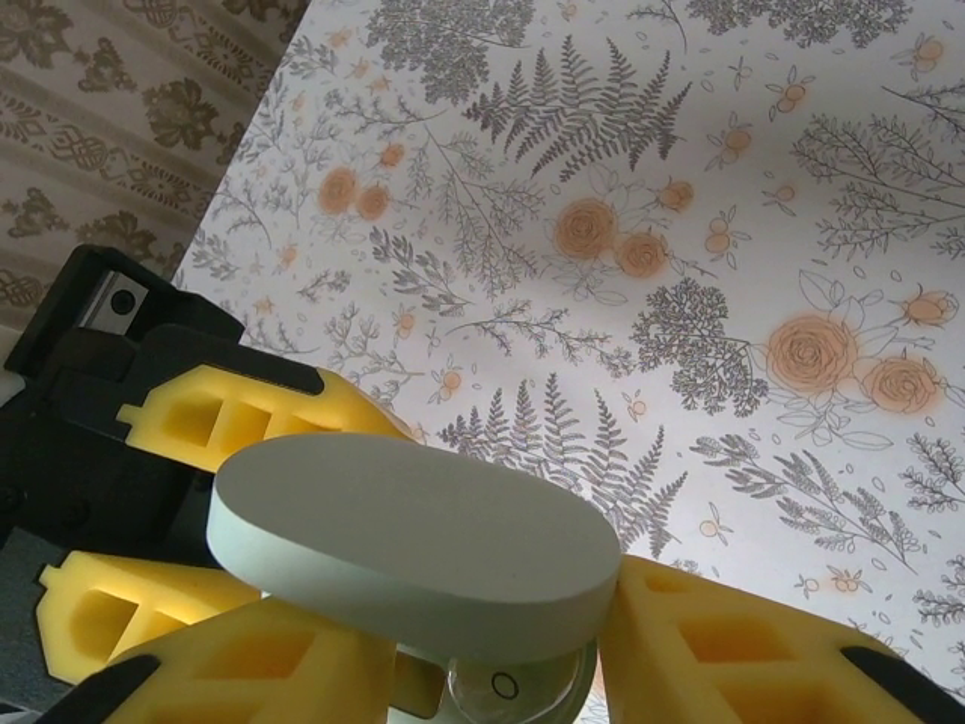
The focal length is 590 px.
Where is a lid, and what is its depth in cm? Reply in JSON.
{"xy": [415, 534], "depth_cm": 7.4}
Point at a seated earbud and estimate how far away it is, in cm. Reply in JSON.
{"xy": [501, 690], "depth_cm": 8.3}
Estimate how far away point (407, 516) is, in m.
0.078
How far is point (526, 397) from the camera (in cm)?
36.8
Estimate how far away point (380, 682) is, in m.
0.083
